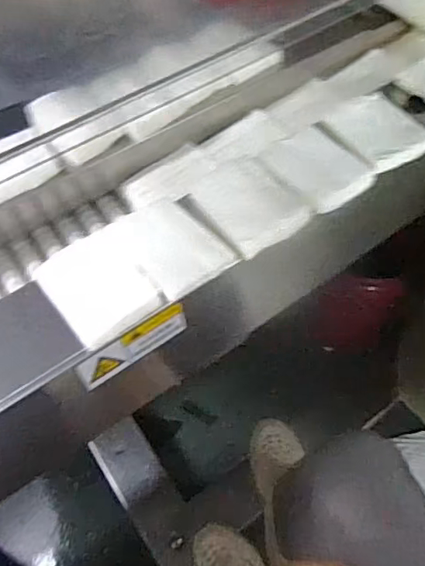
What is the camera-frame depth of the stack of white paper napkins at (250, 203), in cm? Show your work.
Opposite edges: (213, 169), (286, 240)
Physical span across the view ≈ 9.9 cm
Span in pixels = √((286 − 213)² + (240 − 169)²) = 102 px
Focal length ≈ 540 px
Depth = focal length × physical span / span in pixels = 540 × 9.9 / 102 = 52.4 cm
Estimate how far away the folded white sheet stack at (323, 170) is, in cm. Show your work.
Opposite edges: (282, 139), (351, 200)
Physical span across the view ≈ 9.3 cm
Span in pixels = √((351 − 282)² + (200 − 139)²) = 92 px
Depth = focal length × physical span / span in pixels = 540 × 9.3 / 92 = 54.6 cm
